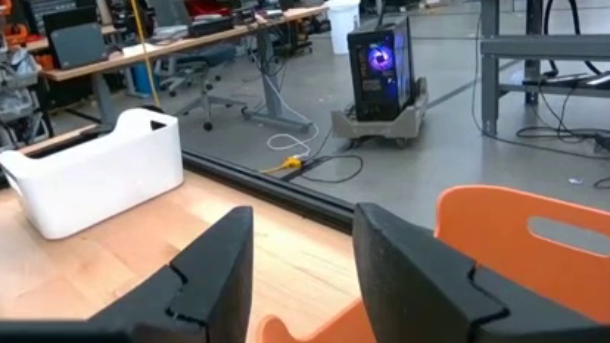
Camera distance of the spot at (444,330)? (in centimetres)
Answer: Around 6.8 cm.
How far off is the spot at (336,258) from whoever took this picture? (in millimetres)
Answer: It's about 416 mm away.
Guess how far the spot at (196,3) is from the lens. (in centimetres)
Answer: Around 502.9 cm.
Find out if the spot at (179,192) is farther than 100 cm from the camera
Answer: Nope
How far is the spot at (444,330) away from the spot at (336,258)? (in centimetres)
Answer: I'd say 35.2 cm.
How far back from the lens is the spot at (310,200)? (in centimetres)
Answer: It's roughly 49.0 cm from the lens.
